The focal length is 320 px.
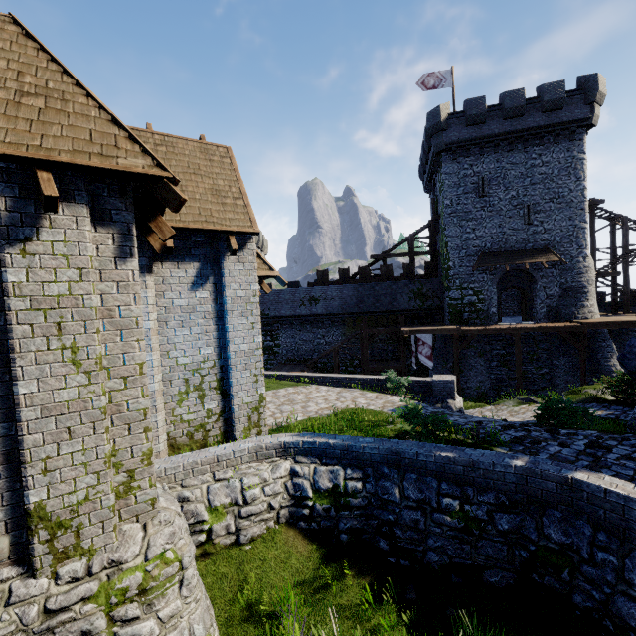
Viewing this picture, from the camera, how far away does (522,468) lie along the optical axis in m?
5.92

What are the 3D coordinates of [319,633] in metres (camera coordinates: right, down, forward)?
(0.03, 5.58, 5.62)

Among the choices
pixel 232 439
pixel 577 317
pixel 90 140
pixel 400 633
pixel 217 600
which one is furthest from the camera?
pixel 577 317

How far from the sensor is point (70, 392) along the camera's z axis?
14.8 feet

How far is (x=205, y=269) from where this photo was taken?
27.9 ft

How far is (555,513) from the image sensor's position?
561 centimetres

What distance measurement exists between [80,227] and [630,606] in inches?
377

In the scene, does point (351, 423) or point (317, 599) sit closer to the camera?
point (317, 599)

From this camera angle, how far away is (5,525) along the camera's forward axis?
14.2 ft

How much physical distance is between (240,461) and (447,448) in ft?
15.1

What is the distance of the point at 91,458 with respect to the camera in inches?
183

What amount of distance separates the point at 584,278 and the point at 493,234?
7105 mm

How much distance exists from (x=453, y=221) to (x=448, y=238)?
143 centimetres

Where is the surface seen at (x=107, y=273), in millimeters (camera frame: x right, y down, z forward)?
(-3232, -680, 4891)

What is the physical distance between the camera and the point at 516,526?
5777 mm

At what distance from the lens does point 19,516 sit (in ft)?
14.4

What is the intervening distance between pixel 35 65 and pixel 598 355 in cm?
3096

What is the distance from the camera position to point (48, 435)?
439 centimetres

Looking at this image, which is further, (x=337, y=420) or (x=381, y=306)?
(x=381, y=306)

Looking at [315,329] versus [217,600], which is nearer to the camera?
[217,600]

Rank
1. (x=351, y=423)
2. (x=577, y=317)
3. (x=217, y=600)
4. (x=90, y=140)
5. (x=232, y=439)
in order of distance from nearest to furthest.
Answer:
(x=90, y=140), (x=217, y=600), (x=232, y=439), (x=351, y=423), (x=577, y=317)

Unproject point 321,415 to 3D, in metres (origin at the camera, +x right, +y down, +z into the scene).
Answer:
(0.12, 3.39, 11.01)

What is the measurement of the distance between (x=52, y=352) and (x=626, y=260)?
37058 mm
